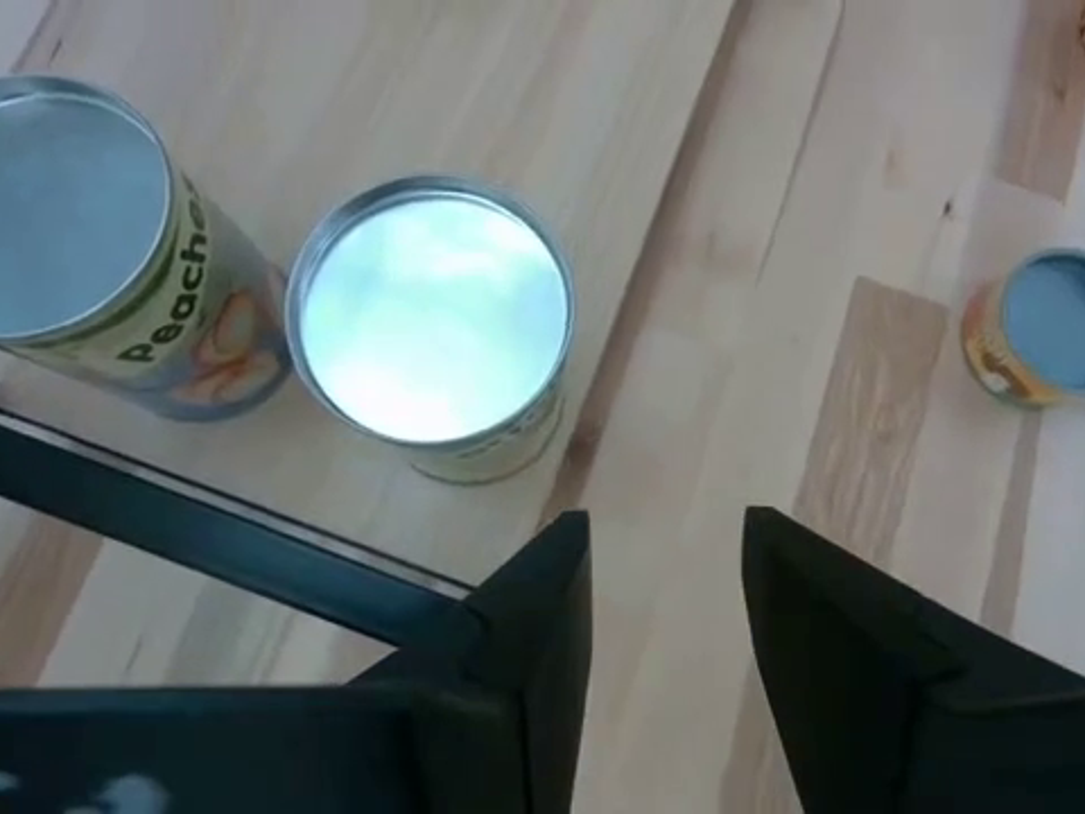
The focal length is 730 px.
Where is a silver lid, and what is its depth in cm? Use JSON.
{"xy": [428, 304], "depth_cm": 17.7}
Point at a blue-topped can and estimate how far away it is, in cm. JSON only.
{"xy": [1052, 326], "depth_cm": 31.2}
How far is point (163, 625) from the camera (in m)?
0.287
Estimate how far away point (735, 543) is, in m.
0.310
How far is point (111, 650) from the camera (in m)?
0.283
